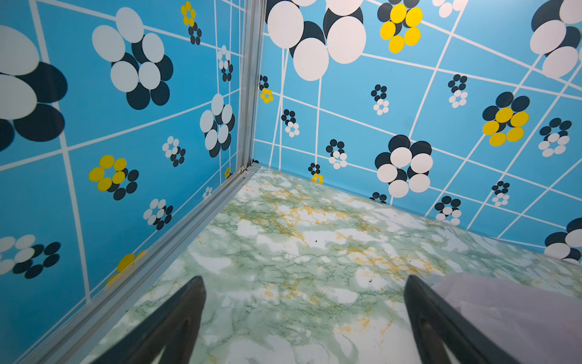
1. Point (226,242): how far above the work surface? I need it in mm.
0 mm
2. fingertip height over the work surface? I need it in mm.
220 mm
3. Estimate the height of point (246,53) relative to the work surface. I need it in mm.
275 mm
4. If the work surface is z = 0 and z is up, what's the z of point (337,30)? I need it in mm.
362 mm
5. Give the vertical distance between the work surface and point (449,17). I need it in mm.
426 mm
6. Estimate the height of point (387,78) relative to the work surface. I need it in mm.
293 mm
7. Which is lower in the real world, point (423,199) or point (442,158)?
point (423,199)
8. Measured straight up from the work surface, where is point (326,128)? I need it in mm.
143 mm
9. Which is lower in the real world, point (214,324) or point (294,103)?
point (214,324)
